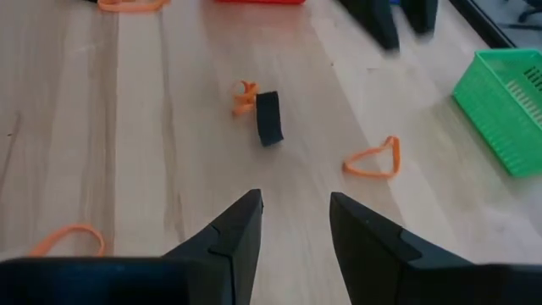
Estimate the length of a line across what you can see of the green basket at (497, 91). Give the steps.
Physical size: about 12.7 cm
Edges: (497, 49), (497, 156)
Apparent size = 156 - 49 = 107 px
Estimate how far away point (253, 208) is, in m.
0.085
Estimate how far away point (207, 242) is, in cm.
6.3
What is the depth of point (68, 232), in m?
0.187
